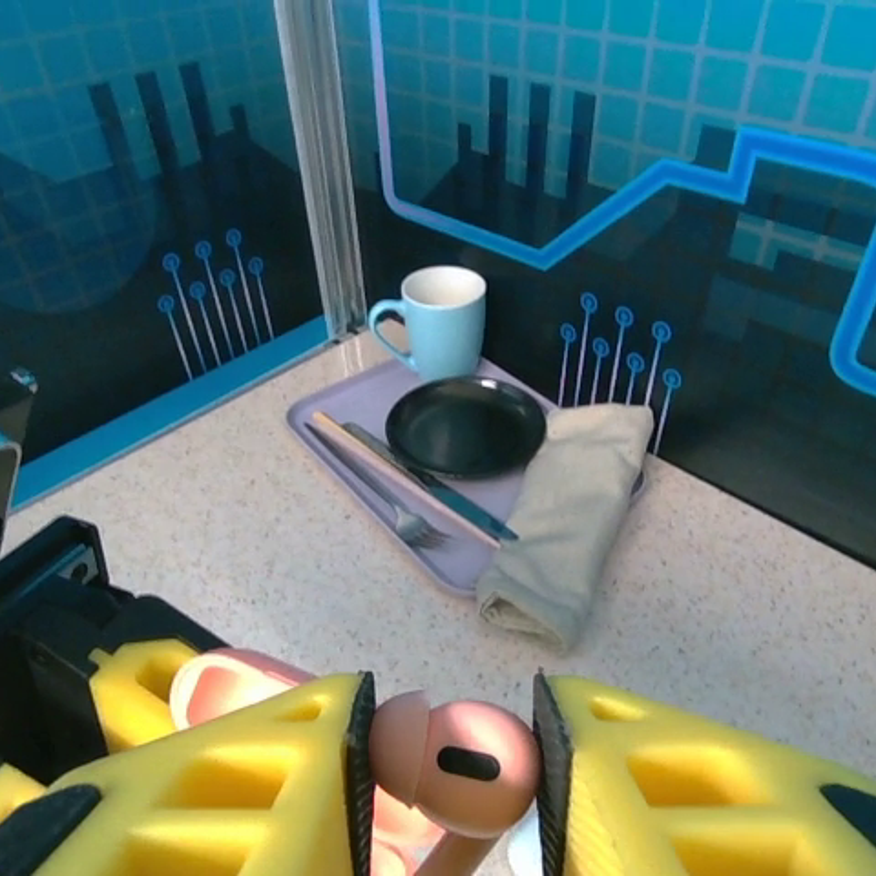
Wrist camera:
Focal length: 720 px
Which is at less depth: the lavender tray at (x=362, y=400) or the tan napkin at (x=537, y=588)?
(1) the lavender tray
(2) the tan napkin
(2) the tan napkin

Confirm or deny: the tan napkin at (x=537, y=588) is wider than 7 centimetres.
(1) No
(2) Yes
(2) Yes

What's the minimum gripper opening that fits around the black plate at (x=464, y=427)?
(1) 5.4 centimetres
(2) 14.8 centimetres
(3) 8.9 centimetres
(2) 14.8 centimetres

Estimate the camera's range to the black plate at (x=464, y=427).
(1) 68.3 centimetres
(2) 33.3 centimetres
(1) 68.3 centimetres

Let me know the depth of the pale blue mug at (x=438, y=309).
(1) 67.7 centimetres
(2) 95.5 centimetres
(1) 67.7 centimetres

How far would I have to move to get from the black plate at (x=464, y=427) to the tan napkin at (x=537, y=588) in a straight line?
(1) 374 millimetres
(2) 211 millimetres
(2) 211 millimetres

